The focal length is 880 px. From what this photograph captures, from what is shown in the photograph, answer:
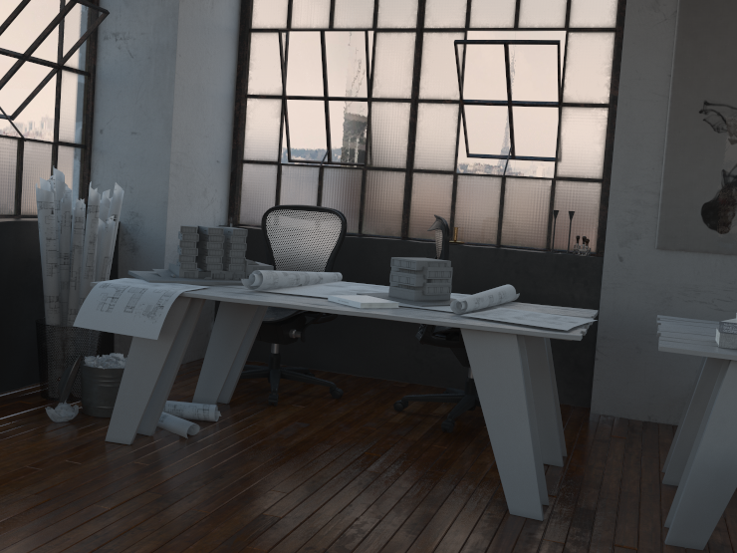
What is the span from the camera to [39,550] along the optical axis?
2.64 m

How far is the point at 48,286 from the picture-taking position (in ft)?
14.5

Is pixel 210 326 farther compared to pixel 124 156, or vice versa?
pixel 210 326

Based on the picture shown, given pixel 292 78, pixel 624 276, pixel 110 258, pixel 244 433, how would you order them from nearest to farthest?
pixel 244 433, pixel 110 258, pixel 624 276, pixel 292 78

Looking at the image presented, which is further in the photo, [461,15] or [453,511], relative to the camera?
[461,15]

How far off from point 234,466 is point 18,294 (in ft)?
5.80

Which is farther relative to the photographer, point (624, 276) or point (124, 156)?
point (124, 156)

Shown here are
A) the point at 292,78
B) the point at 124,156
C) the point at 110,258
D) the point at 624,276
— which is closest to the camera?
the point at 110,258

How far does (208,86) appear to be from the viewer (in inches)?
224

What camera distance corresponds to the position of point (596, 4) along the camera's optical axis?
5341 millimetres

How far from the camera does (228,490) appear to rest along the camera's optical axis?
10.9 ft

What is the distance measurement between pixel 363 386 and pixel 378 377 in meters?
0.29

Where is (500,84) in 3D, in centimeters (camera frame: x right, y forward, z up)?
(81, 544, 118)

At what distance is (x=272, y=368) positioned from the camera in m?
5.09

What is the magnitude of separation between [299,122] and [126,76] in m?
1.22

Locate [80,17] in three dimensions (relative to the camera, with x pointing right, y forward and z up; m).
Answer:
(-1.63, 4.89, 1.46)

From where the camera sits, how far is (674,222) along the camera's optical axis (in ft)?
16.3

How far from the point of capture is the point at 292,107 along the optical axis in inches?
236

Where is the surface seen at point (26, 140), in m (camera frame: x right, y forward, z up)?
(-1.93, 4.88, 0.76)

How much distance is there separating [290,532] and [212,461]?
81 centimetres

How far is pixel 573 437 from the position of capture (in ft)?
15.0

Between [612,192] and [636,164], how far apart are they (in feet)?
0.67

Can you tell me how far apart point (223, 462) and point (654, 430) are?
245 centimetres
